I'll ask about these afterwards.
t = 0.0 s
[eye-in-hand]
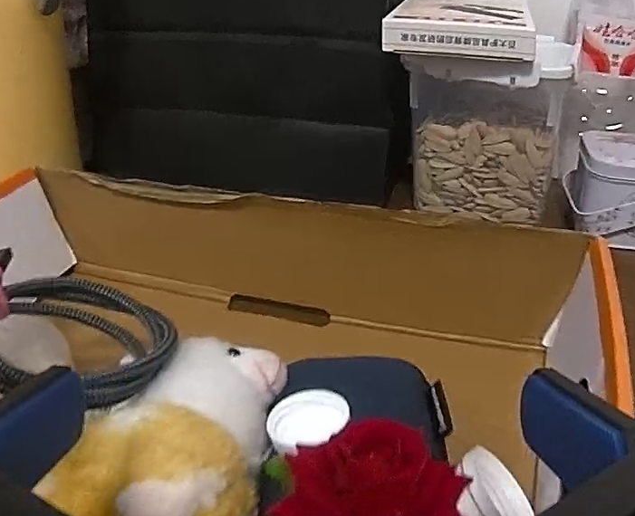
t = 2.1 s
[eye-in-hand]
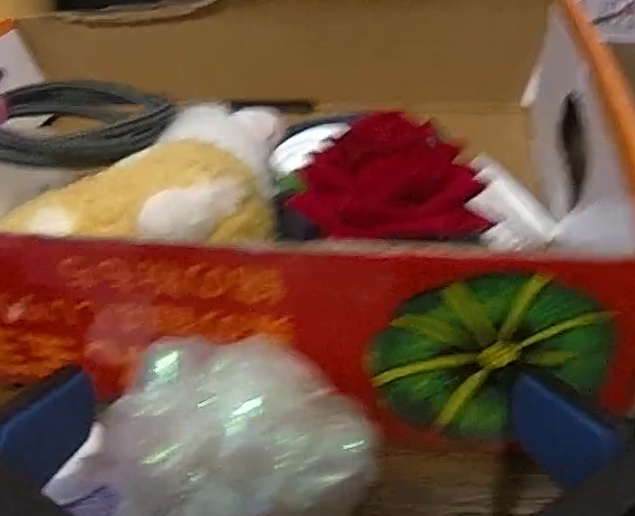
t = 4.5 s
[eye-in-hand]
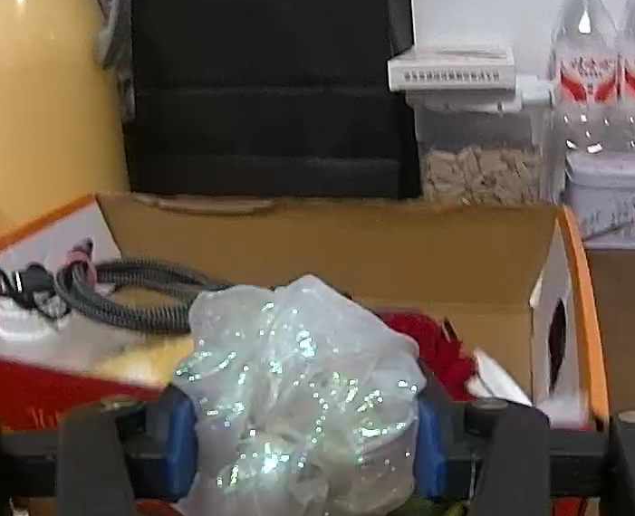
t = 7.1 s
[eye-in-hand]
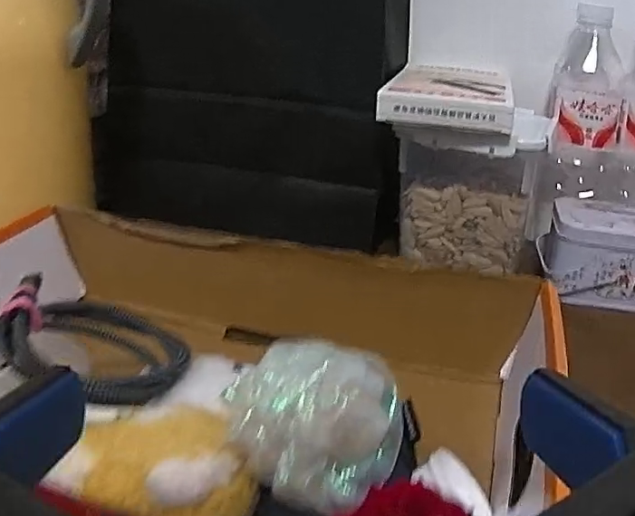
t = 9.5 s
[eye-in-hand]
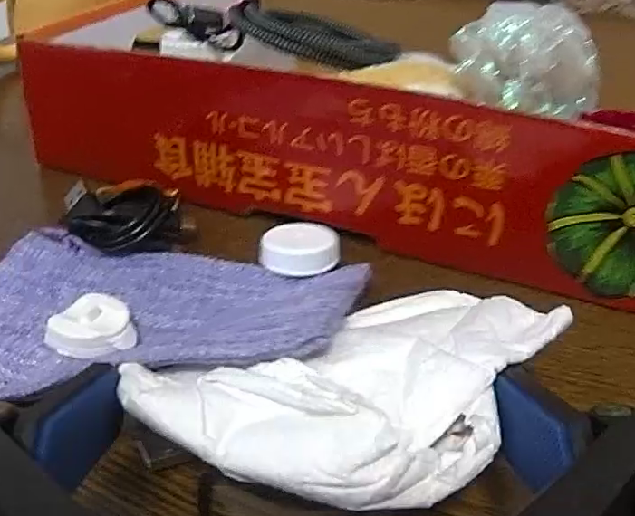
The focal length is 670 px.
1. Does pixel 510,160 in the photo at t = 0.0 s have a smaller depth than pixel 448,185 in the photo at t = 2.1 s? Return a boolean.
false
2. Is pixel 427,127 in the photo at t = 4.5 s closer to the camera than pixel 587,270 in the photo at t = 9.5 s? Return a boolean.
false
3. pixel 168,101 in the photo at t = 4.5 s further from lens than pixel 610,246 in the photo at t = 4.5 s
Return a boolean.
true
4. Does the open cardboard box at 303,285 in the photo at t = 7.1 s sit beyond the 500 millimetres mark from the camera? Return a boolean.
false
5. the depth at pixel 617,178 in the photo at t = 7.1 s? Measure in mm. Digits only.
538
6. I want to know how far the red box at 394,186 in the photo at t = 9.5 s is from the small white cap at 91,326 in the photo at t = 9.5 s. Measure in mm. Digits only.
121
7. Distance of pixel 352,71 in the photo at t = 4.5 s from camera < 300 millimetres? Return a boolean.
false
